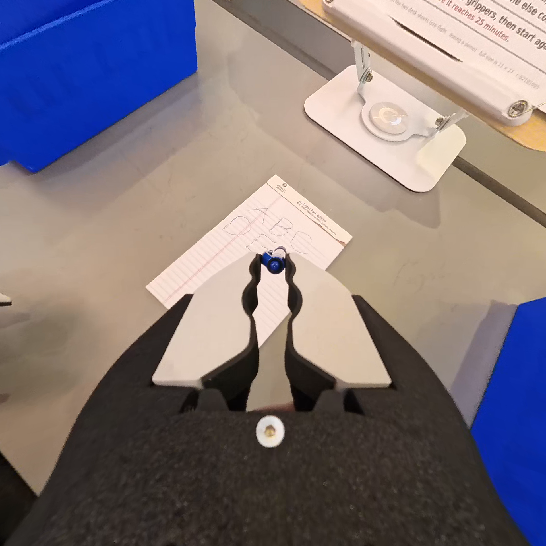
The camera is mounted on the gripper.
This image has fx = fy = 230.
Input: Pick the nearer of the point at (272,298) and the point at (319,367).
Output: The point at (319,367)
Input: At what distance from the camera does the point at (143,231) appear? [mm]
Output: 256 millimeters
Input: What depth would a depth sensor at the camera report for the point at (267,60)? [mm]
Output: 371 millimeters
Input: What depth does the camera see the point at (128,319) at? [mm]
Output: 225 millimeters
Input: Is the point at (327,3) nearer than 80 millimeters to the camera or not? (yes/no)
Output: No
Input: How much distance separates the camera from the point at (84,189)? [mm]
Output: 263 millimeters
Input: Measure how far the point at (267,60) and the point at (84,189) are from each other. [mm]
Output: 342 millimeters
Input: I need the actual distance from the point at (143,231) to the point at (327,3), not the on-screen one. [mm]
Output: 283 millimeters
